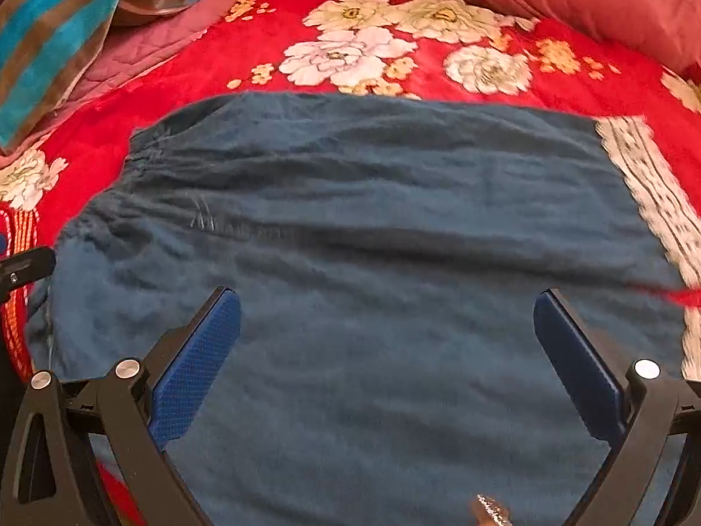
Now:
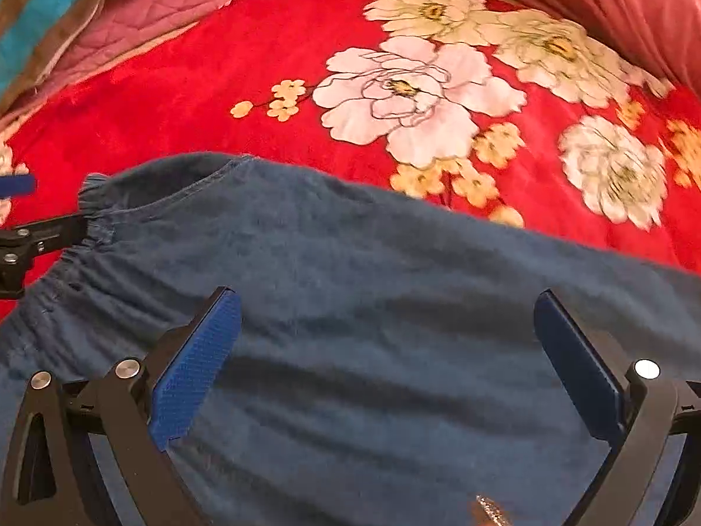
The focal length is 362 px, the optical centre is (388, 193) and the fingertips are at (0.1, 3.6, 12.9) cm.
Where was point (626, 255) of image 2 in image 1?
[498, 105]
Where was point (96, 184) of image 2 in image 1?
[141, 130]
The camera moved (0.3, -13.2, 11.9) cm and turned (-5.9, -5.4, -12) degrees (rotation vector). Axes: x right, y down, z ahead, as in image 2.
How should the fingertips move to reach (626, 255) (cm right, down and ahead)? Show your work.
Same point in image 1: (498, 105)
Lens distortion: too large to triangulate
Depth ≈ 19.2 cm
Right of the camera ≈ 15.2 cm
Down from the camera ≈ 4.0 cm
From the fingertips = (right, down, depth) - fingertips = (15.2, 4.0, 19.2) - (0.1, 3.6, 12.9) = (15.1, 0.4, 6.3) cm
Would closing now pinch that exact spot? no
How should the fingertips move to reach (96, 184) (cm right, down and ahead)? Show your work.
Same point in image 1: (141, 130)
Lens distortion: too large to triangulate
Depth ≈ 18.6 cm
Right of the camera ≈ -19.9 cm
Down from the camera ≈ -0.6 cm
From the fingertips = (right, down, depth) - fingertips = (-19.9, -0.6, 18.6) - (0.1, 3.6, 12.9) = (-20.0, -4.2, 5.7) cm
Would closing now pinch that exact spot? no
